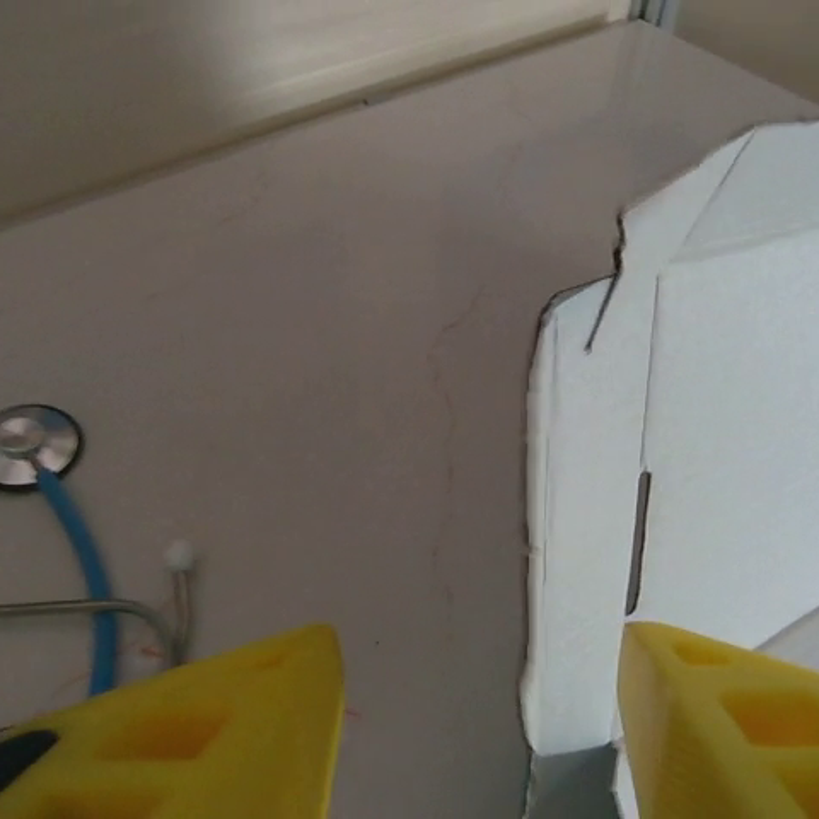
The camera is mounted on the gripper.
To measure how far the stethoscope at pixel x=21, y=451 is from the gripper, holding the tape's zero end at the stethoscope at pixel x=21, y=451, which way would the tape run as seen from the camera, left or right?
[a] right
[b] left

a

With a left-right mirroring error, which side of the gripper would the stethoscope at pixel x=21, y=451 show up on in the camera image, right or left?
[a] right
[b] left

a

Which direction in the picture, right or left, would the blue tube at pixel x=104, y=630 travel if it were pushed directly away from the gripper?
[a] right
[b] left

b

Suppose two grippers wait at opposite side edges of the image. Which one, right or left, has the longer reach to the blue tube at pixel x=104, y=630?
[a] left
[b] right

b

